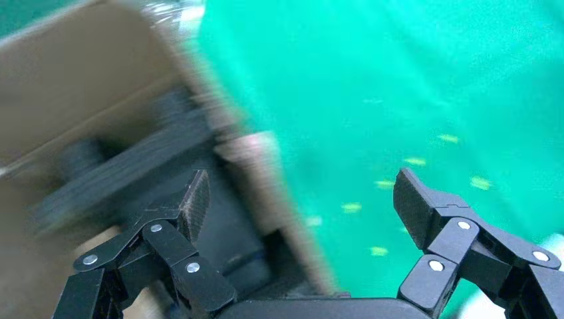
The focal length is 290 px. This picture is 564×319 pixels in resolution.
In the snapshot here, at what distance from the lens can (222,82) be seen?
17.02 inches

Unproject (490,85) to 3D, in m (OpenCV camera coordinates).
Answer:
(0.334, -0.125, 0.460)

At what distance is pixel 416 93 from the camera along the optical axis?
450 mm

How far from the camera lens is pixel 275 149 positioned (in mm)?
430

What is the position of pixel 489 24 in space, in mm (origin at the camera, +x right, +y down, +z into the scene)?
(338, -227, 468)

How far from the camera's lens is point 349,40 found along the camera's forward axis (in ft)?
1.47

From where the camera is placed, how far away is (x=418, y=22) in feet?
1.50

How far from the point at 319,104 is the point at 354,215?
0.17 meters

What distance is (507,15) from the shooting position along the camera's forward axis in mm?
473

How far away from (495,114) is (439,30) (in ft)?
0.53

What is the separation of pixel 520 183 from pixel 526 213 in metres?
0.05

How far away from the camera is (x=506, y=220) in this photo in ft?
1.46

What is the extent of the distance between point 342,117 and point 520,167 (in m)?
0.30

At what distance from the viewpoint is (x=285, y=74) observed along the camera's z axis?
1.438 ft

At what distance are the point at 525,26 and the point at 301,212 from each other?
18.92 inches

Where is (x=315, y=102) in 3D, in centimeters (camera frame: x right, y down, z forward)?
(5.0, -9.1, 43.8)

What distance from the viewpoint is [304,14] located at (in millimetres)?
448

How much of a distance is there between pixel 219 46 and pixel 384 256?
40.0 centimetres
